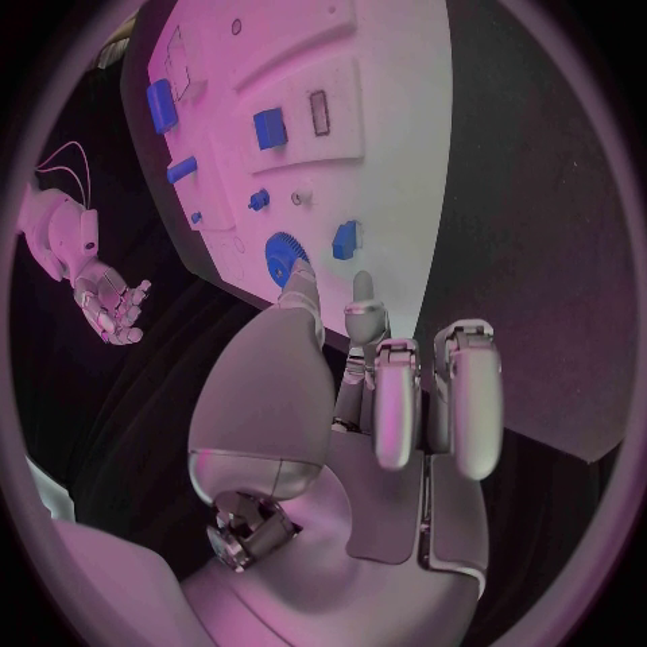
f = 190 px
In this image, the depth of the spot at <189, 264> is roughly 42.4 centimetres.
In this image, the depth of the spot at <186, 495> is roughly 37.8 centimetres.
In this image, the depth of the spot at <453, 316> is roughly 15.0 centimetres.
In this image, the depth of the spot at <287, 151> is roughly 12.0 centimetres.
